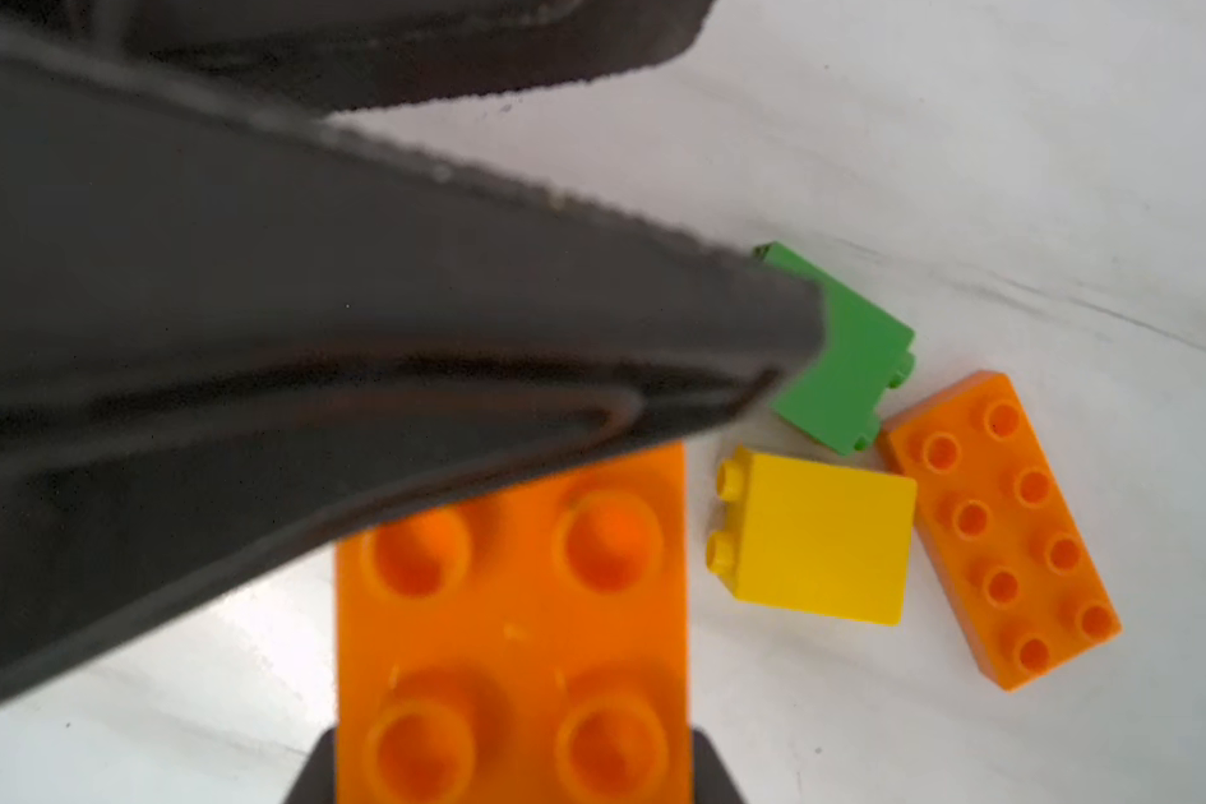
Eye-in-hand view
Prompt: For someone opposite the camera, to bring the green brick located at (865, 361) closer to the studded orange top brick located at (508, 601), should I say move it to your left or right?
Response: Right.

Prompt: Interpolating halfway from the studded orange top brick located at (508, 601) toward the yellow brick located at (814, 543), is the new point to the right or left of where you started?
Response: Right.

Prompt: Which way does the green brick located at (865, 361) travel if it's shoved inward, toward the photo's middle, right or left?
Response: Left.

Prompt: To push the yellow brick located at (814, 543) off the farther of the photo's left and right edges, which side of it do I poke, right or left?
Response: Right.

